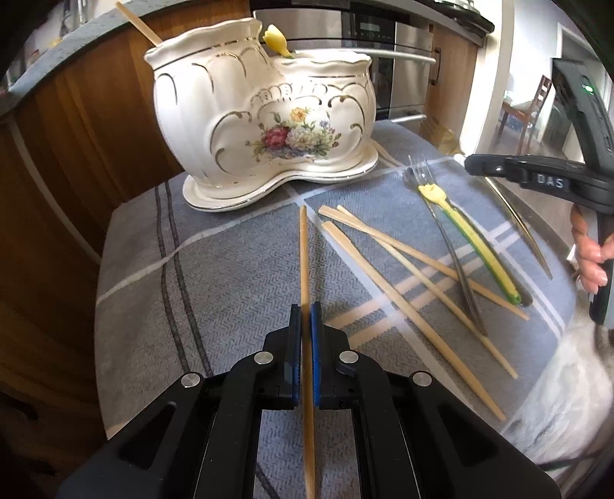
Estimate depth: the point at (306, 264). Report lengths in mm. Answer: Approximately 158 mm.
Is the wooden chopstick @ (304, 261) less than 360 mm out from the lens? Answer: Yes.
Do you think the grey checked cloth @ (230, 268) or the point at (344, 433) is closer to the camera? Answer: The point at (344, 433).
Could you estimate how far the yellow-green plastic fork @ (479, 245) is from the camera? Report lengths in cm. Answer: Approximately 15 cm.
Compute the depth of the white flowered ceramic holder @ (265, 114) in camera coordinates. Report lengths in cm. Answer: Approximately 13 cm.
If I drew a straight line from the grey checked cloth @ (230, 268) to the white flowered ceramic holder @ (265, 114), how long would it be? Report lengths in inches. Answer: Approximately 4 in.
